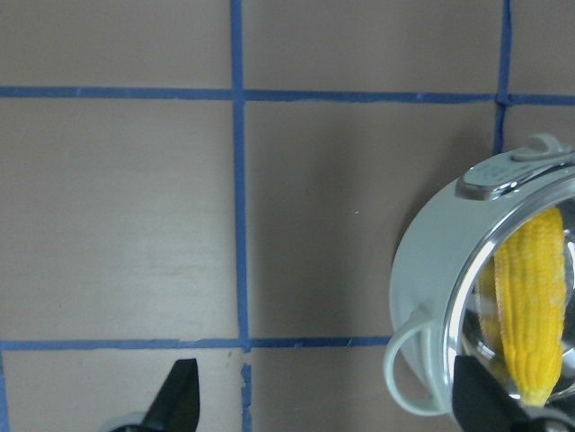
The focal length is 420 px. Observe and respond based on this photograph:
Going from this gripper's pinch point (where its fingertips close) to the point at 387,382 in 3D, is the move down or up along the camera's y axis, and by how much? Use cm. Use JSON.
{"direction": "down", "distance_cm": 6.0}

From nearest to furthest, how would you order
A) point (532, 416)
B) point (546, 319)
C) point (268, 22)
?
point (532, 416), point (546, 319), point (268, 22)

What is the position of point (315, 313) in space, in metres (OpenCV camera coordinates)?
(0.025, 0.094, 0.408)

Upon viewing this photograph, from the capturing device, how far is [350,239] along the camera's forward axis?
40.0 centimetres

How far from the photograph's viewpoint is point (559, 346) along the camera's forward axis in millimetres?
321

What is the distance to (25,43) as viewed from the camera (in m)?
0.362

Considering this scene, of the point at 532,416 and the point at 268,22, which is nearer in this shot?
the point at 532,416

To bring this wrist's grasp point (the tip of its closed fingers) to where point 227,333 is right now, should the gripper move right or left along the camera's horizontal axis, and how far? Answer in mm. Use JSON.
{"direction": "left", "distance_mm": 73}

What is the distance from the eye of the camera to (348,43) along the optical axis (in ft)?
1.230

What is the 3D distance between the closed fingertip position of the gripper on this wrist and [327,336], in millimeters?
260

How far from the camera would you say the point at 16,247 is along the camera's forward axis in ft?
1.266

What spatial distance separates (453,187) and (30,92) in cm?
37.6

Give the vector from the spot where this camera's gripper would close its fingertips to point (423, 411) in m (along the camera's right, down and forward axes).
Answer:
(0.083, 0.081, 0.137)

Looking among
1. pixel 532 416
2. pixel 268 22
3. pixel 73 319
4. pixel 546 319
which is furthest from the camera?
pixel 73 319

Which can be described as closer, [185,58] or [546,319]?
[546,319]

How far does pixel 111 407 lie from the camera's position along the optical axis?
41.2 centimetres

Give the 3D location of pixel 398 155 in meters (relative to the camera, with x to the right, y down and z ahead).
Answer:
(0.102, -0.058, 0.391)

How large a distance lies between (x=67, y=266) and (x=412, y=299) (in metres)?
0.313

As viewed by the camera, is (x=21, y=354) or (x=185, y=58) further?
(x=21, y=354)

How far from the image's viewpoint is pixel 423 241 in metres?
0.345

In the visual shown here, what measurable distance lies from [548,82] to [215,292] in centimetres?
37.1

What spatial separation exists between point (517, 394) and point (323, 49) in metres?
0.332

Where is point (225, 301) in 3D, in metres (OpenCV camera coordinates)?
(-0.063, 0.080, 0.402)

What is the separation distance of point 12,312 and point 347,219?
1.085ft

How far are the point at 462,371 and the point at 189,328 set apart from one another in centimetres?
31.4

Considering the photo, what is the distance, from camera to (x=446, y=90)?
0.385 meters

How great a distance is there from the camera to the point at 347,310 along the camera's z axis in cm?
40.9
